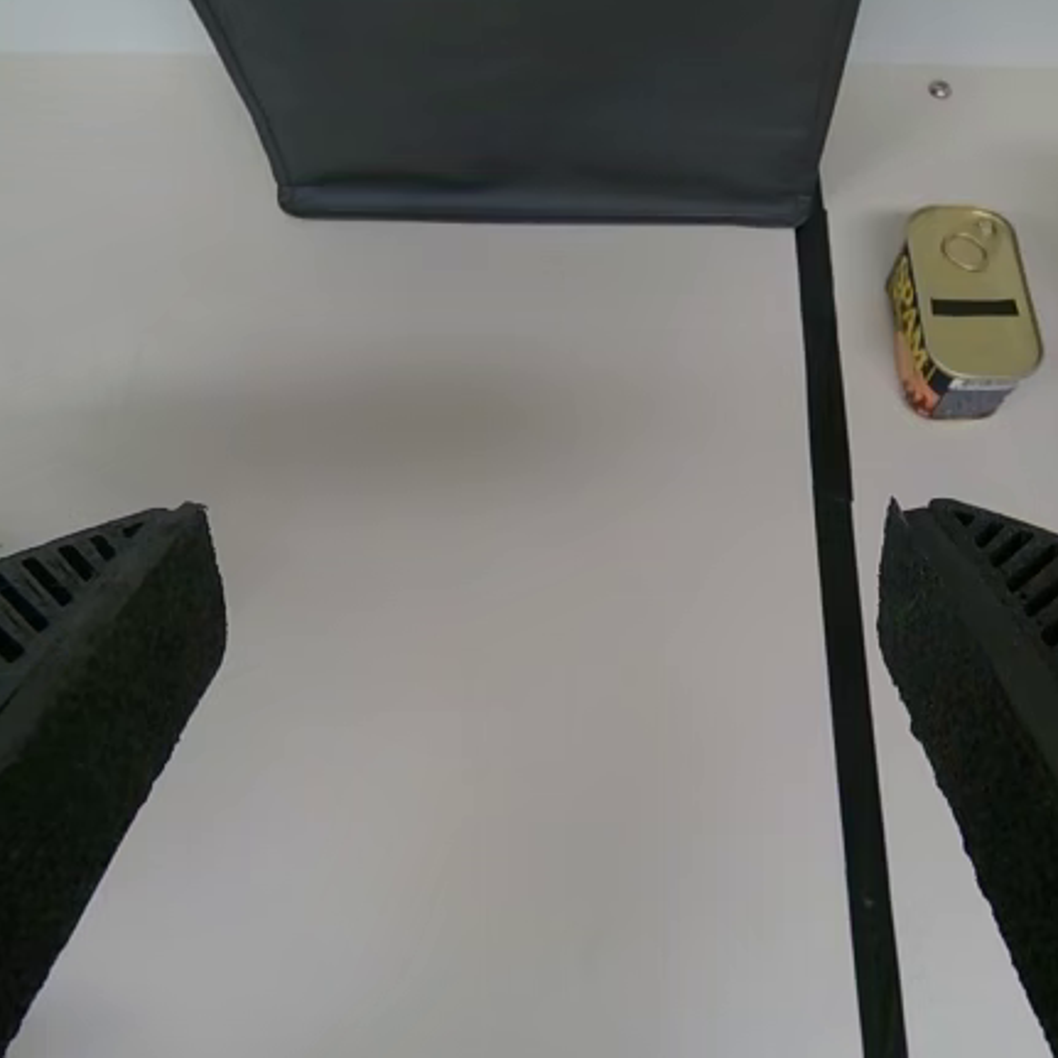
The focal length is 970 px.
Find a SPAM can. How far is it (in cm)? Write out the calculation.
Pixel: (965, 320)
Endpoints: (952, 207), (976, 417)
Apparent size = sqrt((976 - 952)^2 + (417 - 207)^2) = 211 px
Actual size ≈ 10.8 cm
Depth = focal length * actual size / apparent size = 970 * 10.8 / 211 = 49.6 cm
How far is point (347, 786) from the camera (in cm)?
41.2
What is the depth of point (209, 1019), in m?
0.375
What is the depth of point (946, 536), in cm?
10.2
